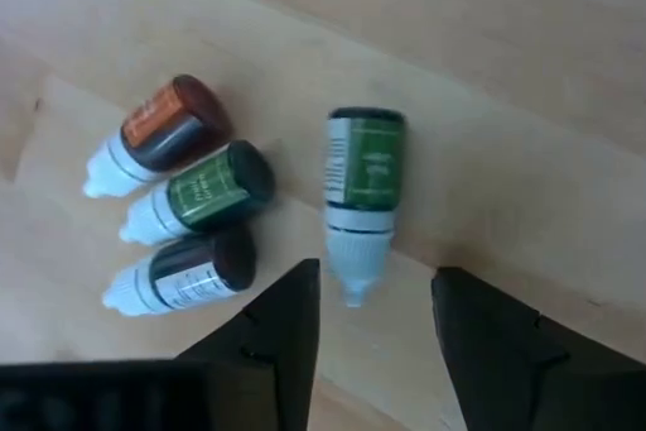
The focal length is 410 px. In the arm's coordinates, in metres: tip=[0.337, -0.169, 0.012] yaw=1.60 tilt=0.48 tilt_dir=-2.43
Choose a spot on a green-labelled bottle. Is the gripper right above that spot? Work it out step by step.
Green-labelled bottle: pixel (364, 185)
Going straight down, the gripper lands at: (381, 278)
Gap right in the picture ≈ 0.001 m
Gap up in the picture ≈ 0.024 m
Picture right, in the arm's axes = (cos(yaw), sin(yaw)) = (cos(1.60), sin(1.60)) = (-0.029, 1.000)
Picture up, in the arm's axes = (-sin(yaw), cos(yaw)) = (-1.000, -0.029)
Move = gap right × picture right + gap up × picture up = 0.001 × (-0.029, 1.000) + 0.024 × (-1.000, -0.029) = (-0.024, 0.000) m
Goal = tip + move = (0.337, -0.169) + (-0.024, 0.000) = (0.313, -0.169) m
Length of the move = √((-0.024)² + 0.000²) = 0.024 m
Lined up (within 0.02 m)? 0.024 ≥ 0.02, so no
